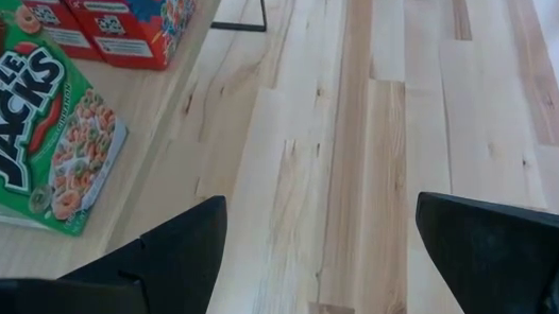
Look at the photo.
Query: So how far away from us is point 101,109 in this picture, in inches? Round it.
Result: It's roughly 8 in from the lens.
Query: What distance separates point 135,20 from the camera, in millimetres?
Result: The depth is 210 mm.
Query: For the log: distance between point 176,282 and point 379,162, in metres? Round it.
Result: Approximately 0.32 m.
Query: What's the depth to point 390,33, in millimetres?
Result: 460 mm.
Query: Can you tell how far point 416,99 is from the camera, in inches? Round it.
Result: I'd estimate 16 in.
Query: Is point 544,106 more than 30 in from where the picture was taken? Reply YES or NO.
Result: NO
